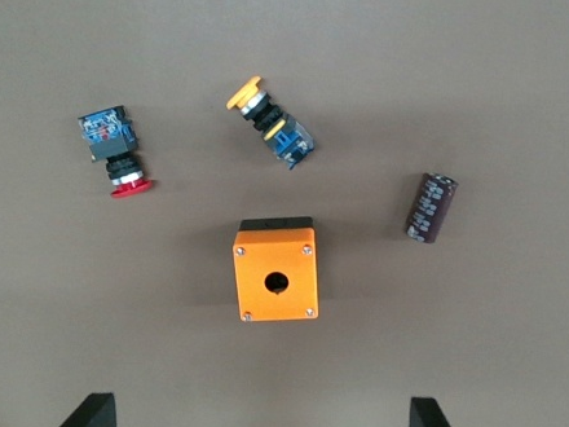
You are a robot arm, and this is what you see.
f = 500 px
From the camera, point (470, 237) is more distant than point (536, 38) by 0.066 metres.
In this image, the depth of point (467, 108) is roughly 0.450 metres.
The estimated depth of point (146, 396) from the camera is 0.575 metres.
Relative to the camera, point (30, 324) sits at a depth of 0.544 metres.
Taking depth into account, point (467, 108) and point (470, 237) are 0.129 metres apart.
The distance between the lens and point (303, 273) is 0.444 metres.
